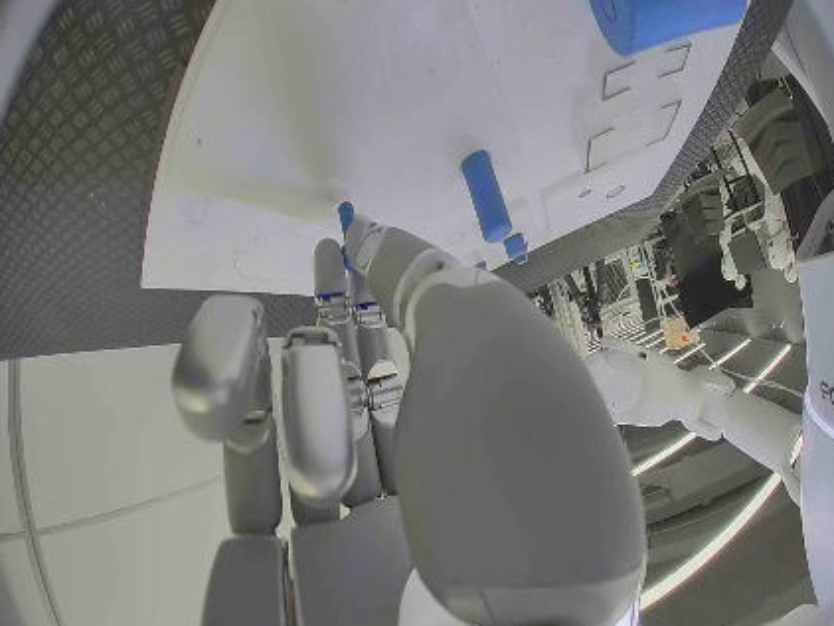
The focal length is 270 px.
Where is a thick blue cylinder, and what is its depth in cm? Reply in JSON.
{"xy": [491, 208], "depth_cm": 12.4}
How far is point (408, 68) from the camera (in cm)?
8.0
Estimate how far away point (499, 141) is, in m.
0.130
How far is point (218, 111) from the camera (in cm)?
6.5
